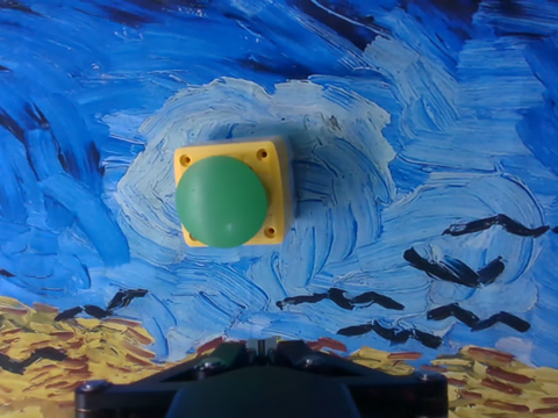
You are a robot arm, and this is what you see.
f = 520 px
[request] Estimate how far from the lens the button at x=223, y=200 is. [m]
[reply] 0.319 m.
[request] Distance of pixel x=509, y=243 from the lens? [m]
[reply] 0.378 m.
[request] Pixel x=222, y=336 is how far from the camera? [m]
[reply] 0.432 m.
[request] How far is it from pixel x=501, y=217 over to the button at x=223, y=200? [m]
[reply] 0.200 m.
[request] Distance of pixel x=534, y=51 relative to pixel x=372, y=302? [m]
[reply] 0.207 m.
